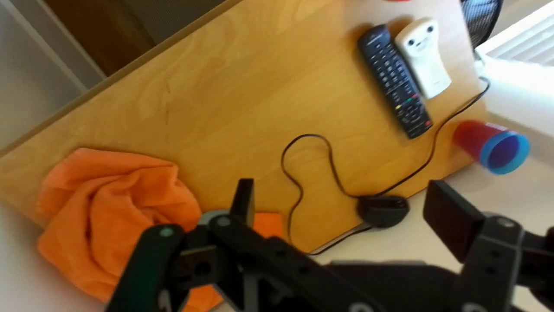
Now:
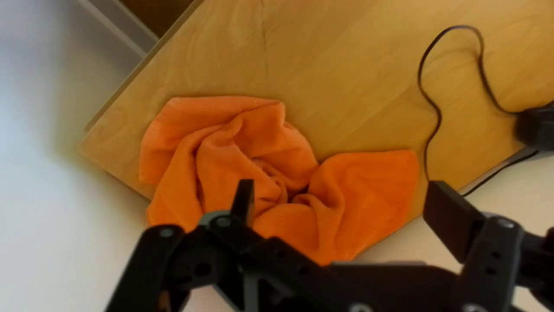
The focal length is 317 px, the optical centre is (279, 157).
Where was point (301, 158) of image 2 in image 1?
[187, 211]
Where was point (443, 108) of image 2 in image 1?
[304, 186]
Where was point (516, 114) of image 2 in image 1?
[356, 197]
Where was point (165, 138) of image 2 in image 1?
[67, 179]
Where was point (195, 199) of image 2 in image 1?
[84, 237]
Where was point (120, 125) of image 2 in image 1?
[27, 162]
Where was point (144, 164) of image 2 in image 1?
[43, 198]
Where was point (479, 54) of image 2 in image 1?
[329, 153]
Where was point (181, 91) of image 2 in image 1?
[89, 143]
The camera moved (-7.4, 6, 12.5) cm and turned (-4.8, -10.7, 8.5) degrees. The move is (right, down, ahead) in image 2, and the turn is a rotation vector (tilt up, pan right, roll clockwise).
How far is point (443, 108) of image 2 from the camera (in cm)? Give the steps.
Same point in image 1: (304, 186)
Lens distortion: small
Without the rotation = (304, 186) rotated by (4.8, 10.7, -8.5) degrees = (367, 151)
Shift in x = 367 - 443 = -76 px
Pixels from centre = 367 - 279 = 88 px
Depth = (focal length · move right - pixels from centre · move ahead) / shift = (317 · (-7.4) - 88 · 12.5) / (-76) = (-2345.8 - 1100) / (-76) = -3445.8 / (-76) = 45.3 cm
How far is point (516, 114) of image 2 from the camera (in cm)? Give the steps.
Same point in image 1: (356, 197)
Lens distortion: small
Without the rotation = (356, 197) rotated by (4.8, 10.7, -8.5) degrees = (425, 155)
Shift in x = 425 - 516 = -91 px
Pixels from centre = 425 - 279 = 146 px
Depth = (focal length · move right - pixels from centre · move ahead) / shift = (317 · (-7.4) - 146 · 12.5) / (-91) = (-2345.8 - 1825) / (-91) = -4170.8 / (-91) = 45.8 cm
